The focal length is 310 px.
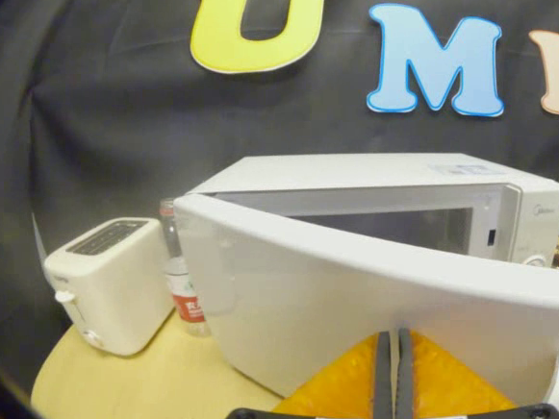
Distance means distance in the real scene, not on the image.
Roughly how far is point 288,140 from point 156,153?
0.312 meters

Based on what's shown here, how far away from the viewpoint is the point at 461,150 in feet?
2.048

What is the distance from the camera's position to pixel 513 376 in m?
0.101

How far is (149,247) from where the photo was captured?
0.499m

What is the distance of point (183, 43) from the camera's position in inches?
23.62

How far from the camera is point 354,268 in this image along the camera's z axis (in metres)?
0.146

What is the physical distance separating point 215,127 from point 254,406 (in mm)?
587

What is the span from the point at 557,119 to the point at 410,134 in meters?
0.472

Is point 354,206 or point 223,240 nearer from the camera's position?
point 223,240

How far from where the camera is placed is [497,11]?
0.517 m

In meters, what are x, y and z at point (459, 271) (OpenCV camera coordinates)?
(0.077, 0.033, 0.117)

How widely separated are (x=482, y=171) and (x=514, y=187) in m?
0.080

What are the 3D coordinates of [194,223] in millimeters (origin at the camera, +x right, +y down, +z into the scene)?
(-71, 13, 248)

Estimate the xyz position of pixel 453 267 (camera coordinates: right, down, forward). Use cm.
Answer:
(7.7, 3.2, 12.1)

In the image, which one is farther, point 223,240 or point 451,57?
point 451,57

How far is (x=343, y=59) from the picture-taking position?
60.1 cm

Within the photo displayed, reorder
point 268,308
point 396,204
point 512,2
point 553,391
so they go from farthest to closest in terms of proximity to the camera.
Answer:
point 512,2
point 396,204
point 268,308
point 553,391

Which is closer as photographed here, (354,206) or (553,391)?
(553,391)

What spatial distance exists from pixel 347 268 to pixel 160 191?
25.25 inches

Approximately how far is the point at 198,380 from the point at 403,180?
41.0 centimetres

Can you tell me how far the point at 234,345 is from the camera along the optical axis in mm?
305

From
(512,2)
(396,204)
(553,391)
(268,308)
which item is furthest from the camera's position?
(512,2)

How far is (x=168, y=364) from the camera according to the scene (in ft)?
1.301
